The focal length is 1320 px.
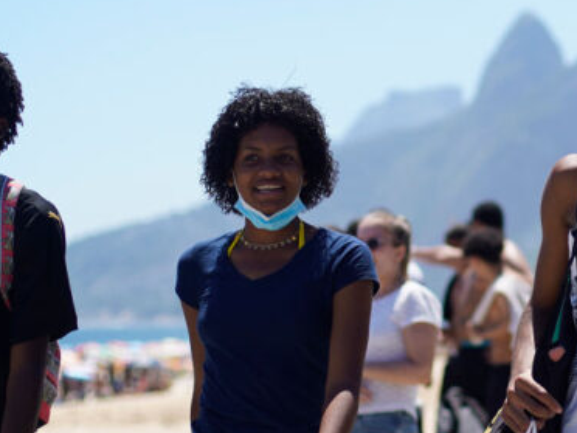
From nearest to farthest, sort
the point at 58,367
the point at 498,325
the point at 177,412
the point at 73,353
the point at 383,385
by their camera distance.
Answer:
the point at 58,367 < the point at 383,385 < the point at 498,325 < the point at 177,412 < the point at 73,353

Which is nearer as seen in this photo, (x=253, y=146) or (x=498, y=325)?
(x=253, y=146)

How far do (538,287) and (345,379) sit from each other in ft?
2.05

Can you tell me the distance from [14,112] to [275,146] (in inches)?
29.6

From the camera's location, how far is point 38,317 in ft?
11.1

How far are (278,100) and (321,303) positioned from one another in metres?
0.70

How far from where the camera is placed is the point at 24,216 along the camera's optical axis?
3.45 meters

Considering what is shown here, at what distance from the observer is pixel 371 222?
6250 mm

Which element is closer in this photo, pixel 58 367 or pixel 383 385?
pixel 58 367

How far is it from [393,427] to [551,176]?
8.75 feet

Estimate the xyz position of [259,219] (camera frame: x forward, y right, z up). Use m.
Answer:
(3.73, -0.08, -0.01)

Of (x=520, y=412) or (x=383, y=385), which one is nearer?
(x=520, y=412)

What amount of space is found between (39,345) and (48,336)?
51 millimetres

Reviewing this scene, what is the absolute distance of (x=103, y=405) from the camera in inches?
1390

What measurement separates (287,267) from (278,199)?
216 mm

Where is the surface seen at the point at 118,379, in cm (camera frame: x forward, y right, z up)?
(5269, -670, -644)

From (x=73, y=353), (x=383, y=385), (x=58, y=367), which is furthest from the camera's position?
(x=73, y=353)

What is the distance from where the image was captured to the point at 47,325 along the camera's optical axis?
11.2 ft

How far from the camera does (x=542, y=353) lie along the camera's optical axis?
3035 mm

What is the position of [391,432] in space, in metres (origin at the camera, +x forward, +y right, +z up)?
(5.64, 0.44, -0.92)

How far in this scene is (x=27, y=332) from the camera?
3.38m

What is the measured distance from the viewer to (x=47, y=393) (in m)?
3.51

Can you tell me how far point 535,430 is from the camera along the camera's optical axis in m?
2.93
